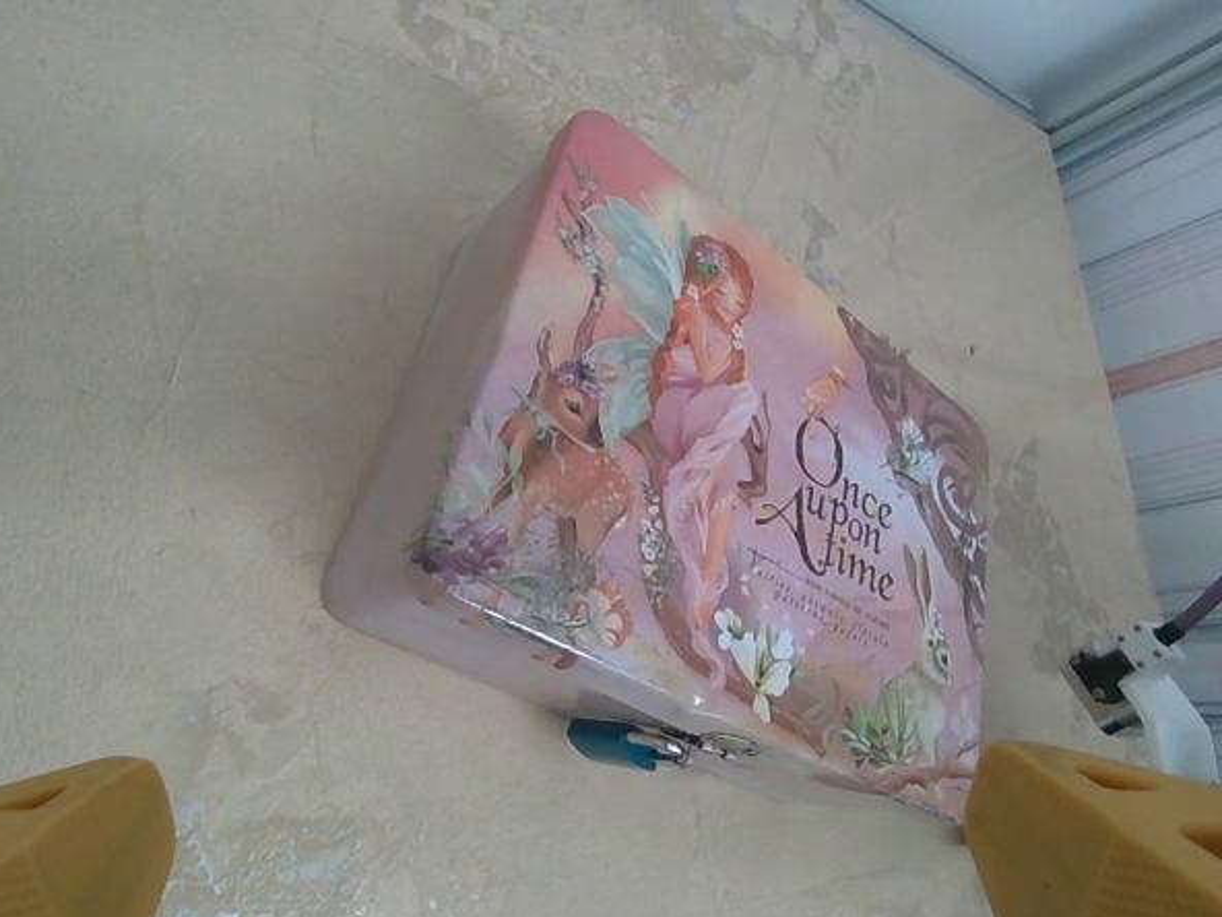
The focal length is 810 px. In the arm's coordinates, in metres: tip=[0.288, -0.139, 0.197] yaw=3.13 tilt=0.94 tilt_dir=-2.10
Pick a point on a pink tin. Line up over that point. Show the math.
Pink tin: at (727, 478)
Going straight down, the gripper lands at: (207, 765)
Error right in the image ≈ 0.131 m
Error up in the image ≈ 0.092 m
Image right, in the arm's axes = (cos(yaw), sin(yaw)) = (cos(3.13), sin(3.13)) = (-1.000, 0.012)
Image up, in the arm's axes = (-sin(yaw), cos(yaw)) = (-0.012, -1.000)
Move = error right × image right + error up × image up = 0.131 × (-1.000, 0.012) + 0.092 × (-0.012, -1.000) = (-0.132, -0.090) m
Goal = tip + move = (0.288, -0.139) + (-0.132, -0.090) = (0.156, -0.229) m
Distance to move = √((-0.132)² + (-0.090)²) = 0.160 m
Lined up before moving (within 0.02 m)? 0.160 ≥ 0.02, so no
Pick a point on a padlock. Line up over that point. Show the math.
Padlock: at (616, 744)
Going straight down, the gripper lands at: (207, 765)
Error right in the image ≈ 0.126 m
Error up in the image ≈ 0.008 m
Image right, in the arm's axes = (cos(yaw), sin(yaw)) = (cos(3.13), sin(3.13)) = (-1.000, 0.012)
Image up, in the arm's axes = (-sin(yaw), cos(yaw)) = (-0.012, -1.000)
Move = error right × image right + error up × image up = 0.126 × (-1.000, 0.012) + 0.008 × (-0.012, -1.000) = (-0.126, -0.006) m
Goal = tip + move = (0.288, -0.139) + (-0.126, -0.006) = (0.162, -0.145) m
Distance to move = √((-0.126)² + (-0.006)²) = 0.126 m
Lined up before moving (within 0.02 m)? 0.126 ≥ 0.02, so no
